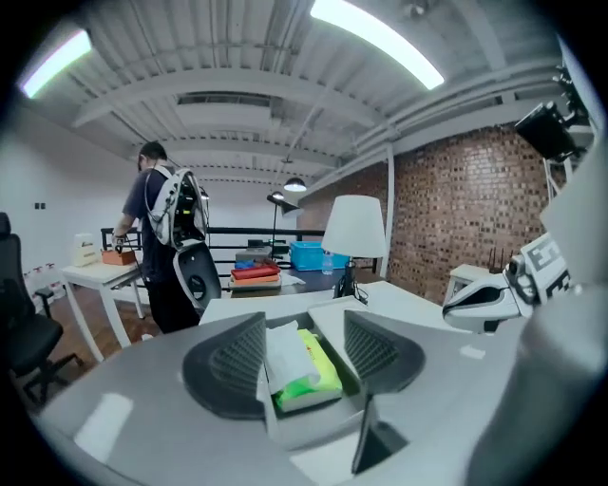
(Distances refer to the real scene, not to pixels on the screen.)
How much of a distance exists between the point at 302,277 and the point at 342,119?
2.621 m

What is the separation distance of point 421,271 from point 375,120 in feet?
7.659

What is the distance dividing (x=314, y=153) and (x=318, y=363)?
405.4cm

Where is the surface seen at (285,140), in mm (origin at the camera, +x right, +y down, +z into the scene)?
(-430, -2362, 2904)

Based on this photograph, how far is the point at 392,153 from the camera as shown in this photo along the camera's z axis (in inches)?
77.02

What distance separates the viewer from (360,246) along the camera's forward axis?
37.9cm

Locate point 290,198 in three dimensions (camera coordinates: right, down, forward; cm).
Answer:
(-59.0, -187.4, 594.7)

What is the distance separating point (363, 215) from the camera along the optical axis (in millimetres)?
387

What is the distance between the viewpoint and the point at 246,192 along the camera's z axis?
16.696ft

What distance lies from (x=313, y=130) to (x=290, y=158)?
1.130 meters

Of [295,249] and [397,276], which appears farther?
[397,276]

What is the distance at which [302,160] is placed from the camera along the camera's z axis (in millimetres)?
3341

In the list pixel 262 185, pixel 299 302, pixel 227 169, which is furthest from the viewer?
pixel 262 185

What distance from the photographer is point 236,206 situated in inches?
197.03

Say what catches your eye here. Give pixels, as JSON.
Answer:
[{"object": "person", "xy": [152, 256]}, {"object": "container", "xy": [313, 421]}, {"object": "pack", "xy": [317, 376]}]

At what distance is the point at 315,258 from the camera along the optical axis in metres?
0.889

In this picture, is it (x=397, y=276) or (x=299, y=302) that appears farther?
(x=397, y=276)

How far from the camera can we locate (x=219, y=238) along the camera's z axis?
410.9cm
